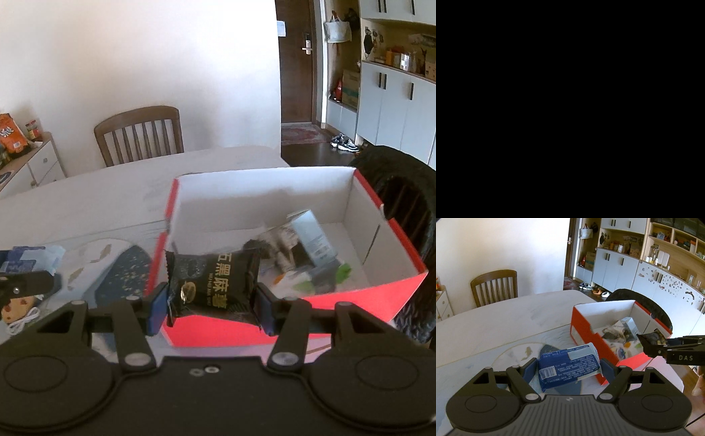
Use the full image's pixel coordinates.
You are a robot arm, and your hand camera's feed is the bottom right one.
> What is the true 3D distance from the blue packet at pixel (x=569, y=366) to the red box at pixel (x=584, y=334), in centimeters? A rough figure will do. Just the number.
20
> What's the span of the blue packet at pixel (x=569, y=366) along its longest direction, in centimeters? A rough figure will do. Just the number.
7
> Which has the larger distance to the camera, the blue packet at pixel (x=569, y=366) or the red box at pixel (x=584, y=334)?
red box
